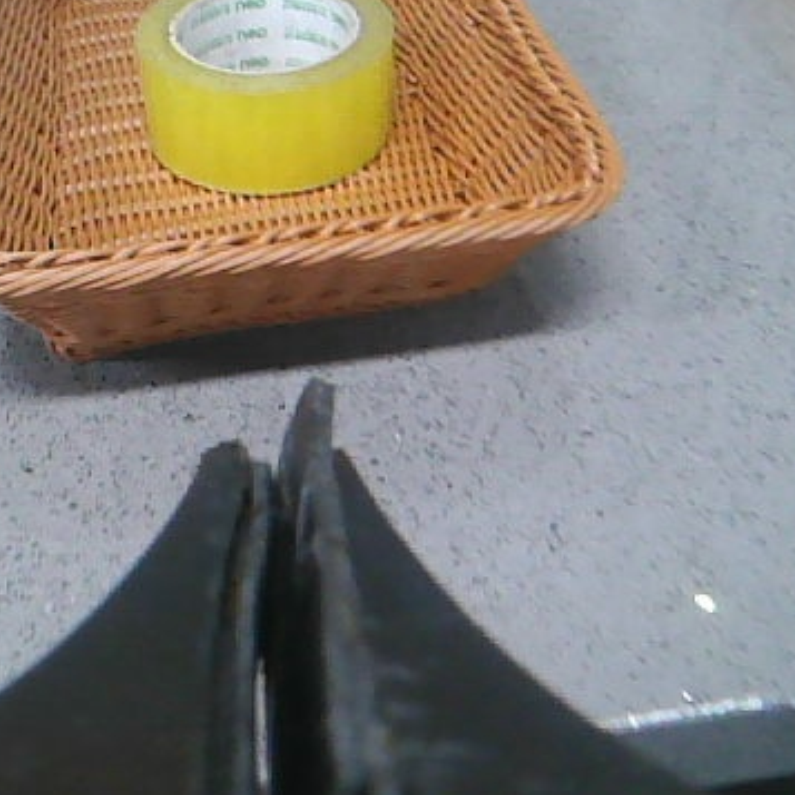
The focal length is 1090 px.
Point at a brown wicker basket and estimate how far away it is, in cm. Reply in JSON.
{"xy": [50, 214], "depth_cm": 46.0}
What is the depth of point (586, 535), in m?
0.339
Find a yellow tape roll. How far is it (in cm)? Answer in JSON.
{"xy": [263, 103], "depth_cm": 42.7}
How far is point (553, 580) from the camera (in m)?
0.328
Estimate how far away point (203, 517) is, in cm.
10.4
